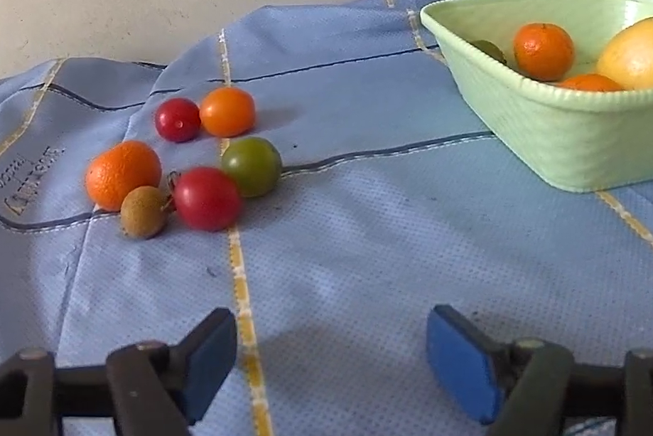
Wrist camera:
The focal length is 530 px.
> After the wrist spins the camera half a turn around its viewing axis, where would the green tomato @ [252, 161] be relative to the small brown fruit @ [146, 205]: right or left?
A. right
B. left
B
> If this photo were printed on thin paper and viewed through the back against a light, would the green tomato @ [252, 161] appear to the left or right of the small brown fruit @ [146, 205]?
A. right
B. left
B
